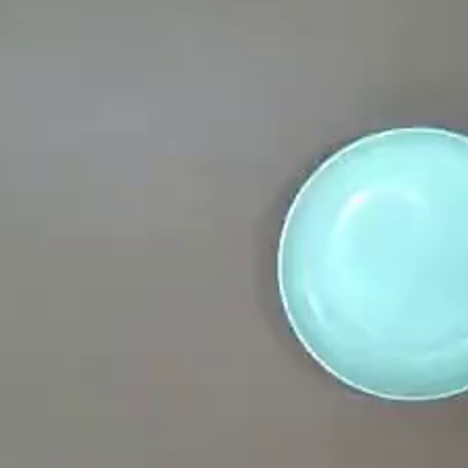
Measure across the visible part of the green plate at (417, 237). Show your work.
True span ~ 19.9 cm
Edge pixels: (415, 129), (415, 398)
Span in pixels = 398 - 129 = 269 px
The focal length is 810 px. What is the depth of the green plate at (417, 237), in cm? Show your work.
Distance from the camera = focal length * true span / span in pixels = 810 * 19.9 / 269 = 59.9 cm
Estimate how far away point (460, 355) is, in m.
0.61
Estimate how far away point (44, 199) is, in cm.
62.7
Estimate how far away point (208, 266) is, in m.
0.63
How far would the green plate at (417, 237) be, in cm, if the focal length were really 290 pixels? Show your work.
Distance from the camera = focal length * true span / span in pixels = 290 * 19.9 / 269 = 21.5 cm
